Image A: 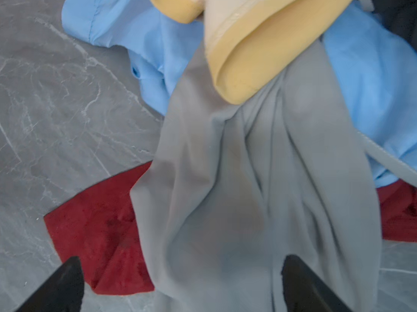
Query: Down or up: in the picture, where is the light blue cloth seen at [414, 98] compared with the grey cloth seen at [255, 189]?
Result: up
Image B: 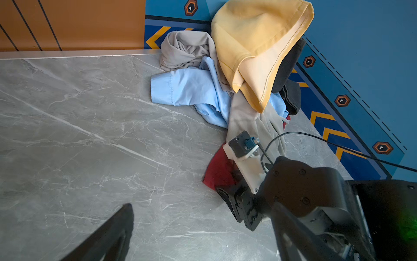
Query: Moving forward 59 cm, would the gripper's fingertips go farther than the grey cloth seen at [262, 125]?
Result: yes
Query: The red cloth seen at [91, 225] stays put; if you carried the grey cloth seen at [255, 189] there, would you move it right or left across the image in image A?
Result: left
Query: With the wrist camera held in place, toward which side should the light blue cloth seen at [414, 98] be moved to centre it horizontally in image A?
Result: left
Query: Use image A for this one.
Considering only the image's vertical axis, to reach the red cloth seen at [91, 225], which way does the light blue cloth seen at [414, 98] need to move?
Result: down
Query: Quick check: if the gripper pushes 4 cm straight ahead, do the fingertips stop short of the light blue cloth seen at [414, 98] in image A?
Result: yes
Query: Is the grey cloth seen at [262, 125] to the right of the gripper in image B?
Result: yes
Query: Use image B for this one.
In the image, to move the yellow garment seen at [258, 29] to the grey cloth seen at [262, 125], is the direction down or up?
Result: down
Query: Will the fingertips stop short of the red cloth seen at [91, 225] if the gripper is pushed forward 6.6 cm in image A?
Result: yes
